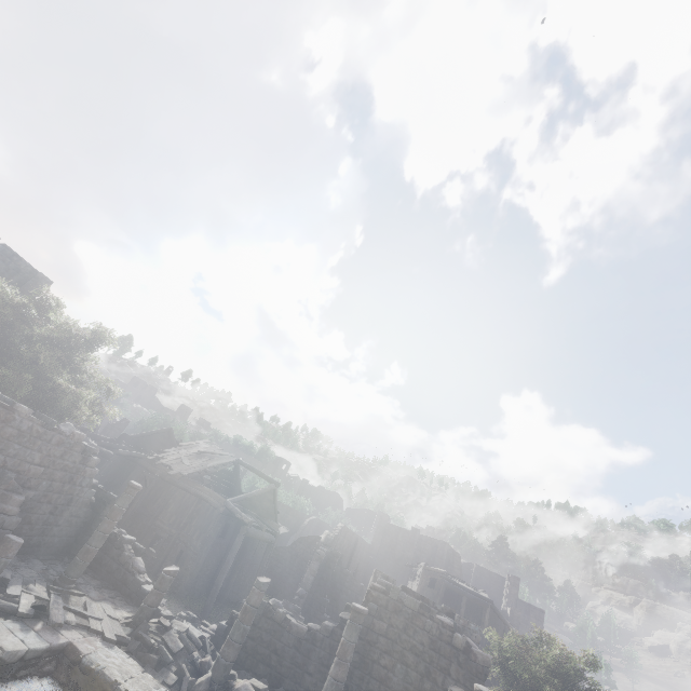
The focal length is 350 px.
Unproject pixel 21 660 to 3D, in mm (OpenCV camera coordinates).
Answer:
(-7689, 7458, 8188)

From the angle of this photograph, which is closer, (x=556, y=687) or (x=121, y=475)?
(x=556, y=687)

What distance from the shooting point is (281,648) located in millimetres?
13227

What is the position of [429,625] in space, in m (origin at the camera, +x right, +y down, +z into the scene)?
(3.20, 10.72, 13.22)

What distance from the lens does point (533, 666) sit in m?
19.4

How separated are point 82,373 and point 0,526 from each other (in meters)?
16.1

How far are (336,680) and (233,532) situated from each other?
16318 mm

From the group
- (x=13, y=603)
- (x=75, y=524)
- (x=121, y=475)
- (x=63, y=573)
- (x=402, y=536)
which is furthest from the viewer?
(x=402, y=536)

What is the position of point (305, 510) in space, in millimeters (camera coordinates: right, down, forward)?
(-8276, 33657, 70625)

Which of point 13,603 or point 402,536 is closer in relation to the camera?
point 13,603

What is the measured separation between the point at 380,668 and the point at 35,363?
72.8 ft

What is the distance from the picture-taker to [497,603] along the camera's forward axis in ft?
171

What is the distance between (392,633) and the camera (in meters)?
13.2

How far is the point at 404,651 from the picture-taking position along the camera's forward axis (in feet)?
42.3

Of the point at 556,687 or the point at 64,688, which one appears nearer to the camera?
the point at 64,688

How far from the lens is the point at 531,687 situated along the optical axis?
64.6 feet

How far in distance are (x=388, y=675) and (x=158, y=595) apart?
28.9ft

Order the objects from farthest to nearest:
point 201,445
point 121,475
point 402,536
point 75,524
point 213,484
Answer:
point 402,536 → point 213,484 → point 201,445 → point 121,475 → point 75,524

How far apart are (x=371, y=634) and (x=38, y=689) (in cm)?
1016

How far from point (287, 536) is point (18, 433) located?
52.0m

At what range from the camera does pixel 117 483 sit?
26.7 meters

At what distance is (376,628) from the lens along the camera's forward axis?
1330 centimetres

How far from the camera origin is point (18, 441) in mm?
12320
